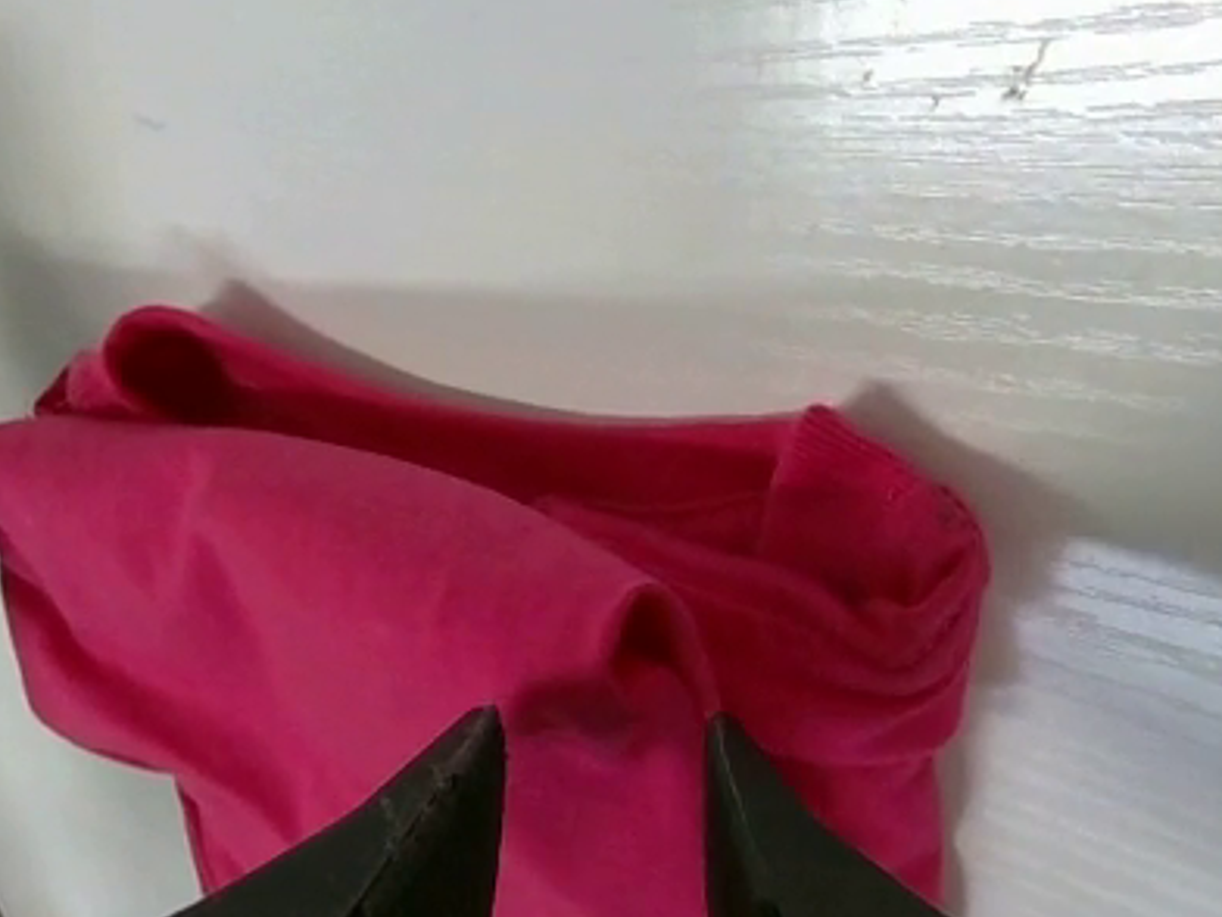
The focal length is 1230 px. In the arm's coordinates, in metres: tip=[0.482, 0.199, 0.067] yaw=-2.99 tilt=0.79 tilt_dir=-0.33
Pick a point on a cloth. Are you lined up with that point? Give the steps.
Cloth: pixel (279, 562)
Where the gripper would land, going straight down: (745, 639)
Gap right in the image ≈ -0.082 m
Gap up in the image ≈ -0.011 m (measured in the arm's xy plane; from this camera angle, the point appears above the landing spot)
Image right, in the arm's axes = (cos(yaw), sin(yaw)) = (cos(-2.99), sin(-2.99)) = (-0.989, -0.151)
Image up, in the arm's axes = (-sin(yaw), cos(yaw)) = (0.151, -0.989)
Move = gap right · image right + gap up · image up = -0.082 · (-0.989, -0.151) + (-0.011) · (0.151, -0.989) = (0.079, 0.023) m
New position = tip + move = (0.482, 0.199) + (0.079, 0.023) = (0.561, 0.222) m
Distance to move = √(0.079² + 0.023²) = 0.082 m
Lined up (within 0.02 m)? 0.082 ≥ 0.02, so no
